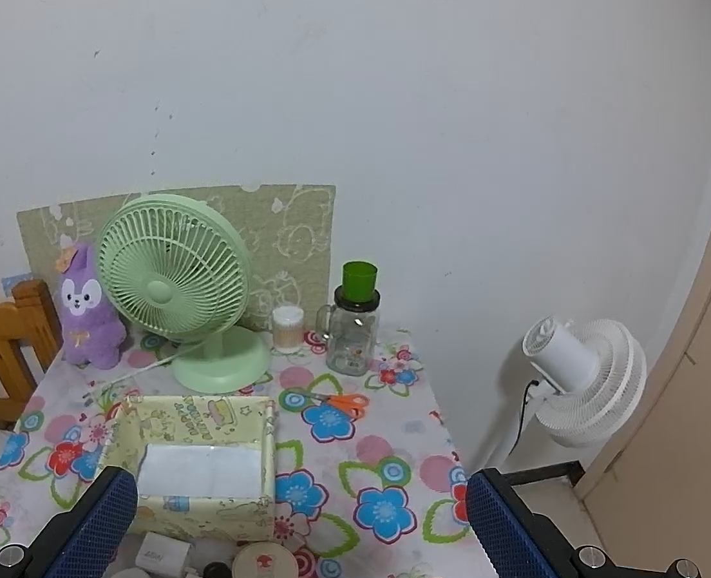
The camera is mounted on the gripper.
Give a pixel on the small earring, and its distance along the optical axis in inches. I can't tell, because I don't see any small earring.
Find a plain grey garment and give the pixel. I'd need a view that shows the plain grey garment, and this one doesn't.
quick q: the pale yellow patterned box farther from cam than pixel column 42, row 100? (Y/N) N
What's the camera's distance to the round cream case? No need to be exact. Use a full sentence. The round cream case appears at a camera distance of 13in.
